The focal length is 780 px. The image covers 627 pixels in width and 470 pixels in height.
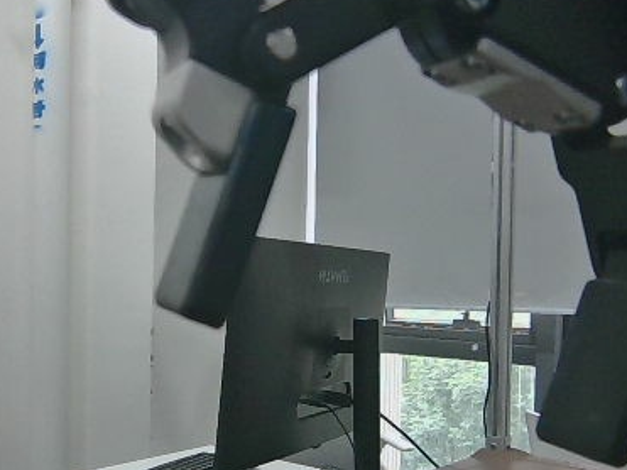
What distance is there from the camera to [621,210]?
17.4cm

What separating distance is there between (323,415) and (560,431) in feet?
3.58

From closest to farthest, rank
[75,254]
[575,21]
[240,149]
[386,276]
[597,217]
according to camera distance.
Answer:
[240,149]
[575,21]
[597,217]
[386,276]
[75,254]

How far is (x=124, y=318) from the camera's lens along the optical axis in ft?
7.84

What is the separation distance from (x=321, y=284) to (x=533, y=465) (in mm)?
437

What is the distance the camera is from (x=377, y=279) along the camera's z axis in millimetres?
1409

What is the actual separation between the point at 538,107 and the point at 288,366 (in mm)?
986

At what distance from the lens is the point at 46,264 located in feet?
8.06

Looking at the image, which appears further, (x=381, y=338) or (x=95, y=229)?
(x=95, y=229)

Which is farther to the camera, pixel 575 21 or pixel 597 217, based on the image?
pixel 597 217

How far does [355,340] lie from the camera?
1198mm

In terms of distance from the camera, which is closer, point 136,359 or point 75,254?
point 136,359

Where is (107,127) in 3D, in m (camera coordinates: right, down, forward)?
(-0.655, -0.341, 2.493)

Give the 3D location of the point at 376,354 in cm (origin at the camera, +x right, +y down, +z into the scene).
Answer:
(9.5, 18.1, 118.9)

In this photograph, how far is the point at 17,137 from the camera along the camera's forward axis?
8.508 ft

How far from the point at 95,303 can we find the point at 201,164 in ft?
7.99

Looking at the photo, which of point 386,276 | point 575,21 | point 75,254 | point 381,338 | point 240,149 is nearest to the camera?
point 240,149

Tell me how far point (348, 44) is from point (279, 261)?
96.0 centimetres

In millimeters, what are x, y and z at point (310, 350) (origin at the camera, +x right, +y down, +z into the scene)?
(-5, 175, 1180)

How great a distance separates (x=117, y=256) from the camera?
2.42 m

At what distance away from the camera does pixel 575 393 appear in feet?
0.55

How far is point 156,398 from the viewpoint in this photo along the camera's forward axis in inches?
91.89

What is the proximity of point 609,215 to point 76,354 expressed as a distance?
2484 mm
